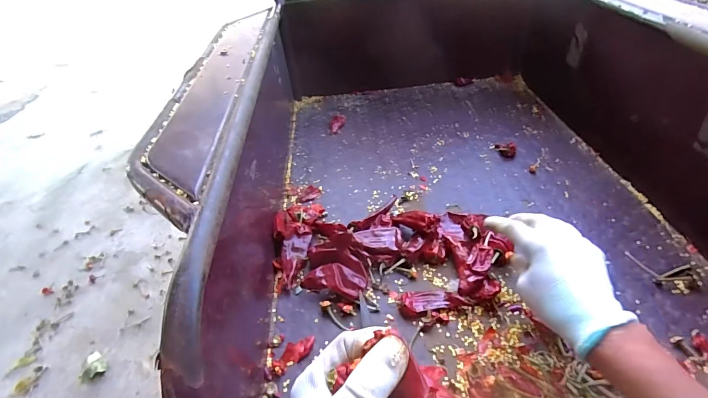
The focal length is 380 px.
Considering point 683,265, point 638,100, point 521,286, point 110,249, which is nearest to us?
point 521,286

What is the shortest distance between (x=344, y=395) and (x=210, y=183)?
17.8 cm

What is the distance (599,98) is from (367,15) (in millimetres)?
503

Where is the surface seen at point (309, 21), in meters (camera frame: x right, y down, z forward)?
(-0.096, -0.382, 0.807)

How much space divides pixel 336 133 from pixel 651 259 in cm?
54.2

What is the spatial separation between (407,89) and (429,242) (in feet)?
1.635

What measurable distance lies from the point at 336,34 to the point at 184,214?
70.6 centimetres

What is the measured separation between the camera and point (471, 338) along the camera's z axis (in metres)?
0.411

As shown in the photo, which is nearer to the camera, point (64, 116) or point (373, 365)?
point (373, 365)

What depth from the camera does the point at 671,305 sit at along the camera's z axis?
0.423m

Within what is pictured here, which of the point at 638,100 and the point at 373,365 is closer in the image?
the point at 373,365

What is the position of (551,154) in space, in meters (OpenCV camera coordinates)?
(0.341, -0.076, 0.649)

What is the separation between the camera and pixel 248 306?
46.5cm

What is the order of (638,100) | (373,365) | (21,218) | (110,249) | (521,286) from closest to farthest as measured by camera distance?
(373,365) → (521,286) → (638,100) → (110,249) → (21,218)

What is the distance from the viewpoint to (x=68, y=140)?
1.567m

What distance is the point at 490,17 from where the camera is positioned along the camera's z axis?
82.5 centimetres

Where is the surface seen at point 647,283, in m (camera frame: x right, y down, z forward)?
(0.348, 0.100, 0.445)

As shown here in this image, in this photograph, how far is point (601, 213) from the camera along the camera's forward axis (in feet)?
1.750

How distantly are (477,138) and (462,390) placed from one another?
472 millimetres

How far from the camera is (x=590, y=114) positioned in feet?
2.131

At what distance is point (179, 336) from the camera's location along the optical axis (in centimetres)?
20.5

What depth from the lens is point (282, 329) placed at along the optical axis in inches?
17.30

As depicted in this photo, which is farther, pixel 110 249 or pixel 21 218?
pixel 21 218
